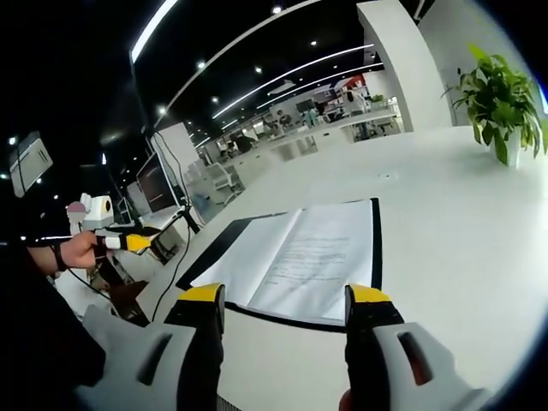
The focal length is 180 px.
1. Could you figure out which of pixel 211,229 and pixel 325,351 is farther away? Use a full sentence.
Of pixel 211,229 and pixel 325,351, the camera is farther from pixel 211,229.
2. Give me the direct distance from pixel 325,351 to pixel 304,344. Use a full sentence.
Pixel 325,351 and pixel 304,344 sit about 31 millimetres from each other.
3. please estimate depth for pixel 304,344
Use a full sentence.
Measured from the camera, pixel 304,344 is 181 millimetres away.
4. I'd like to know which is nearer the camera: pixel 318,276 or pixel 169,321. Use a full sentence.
In the depth comparison of pixel 318,276 and pixel 169,321, the closer one is pixel 169,321.
